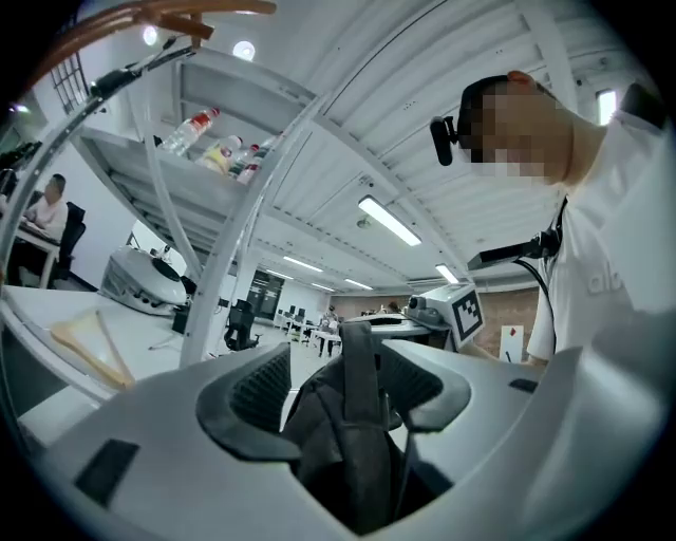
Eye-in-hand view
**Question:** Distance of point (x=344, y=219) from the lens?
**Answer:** About 2.79 m from the camera.

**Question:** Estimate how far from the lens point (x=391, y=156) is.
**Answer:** Around 1.46 m.

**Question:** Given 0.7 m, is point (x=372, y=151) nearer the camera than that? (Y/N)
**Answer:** N.

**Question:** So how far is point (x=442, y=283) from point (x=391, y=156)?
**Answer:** Estimated: 4.32 m.

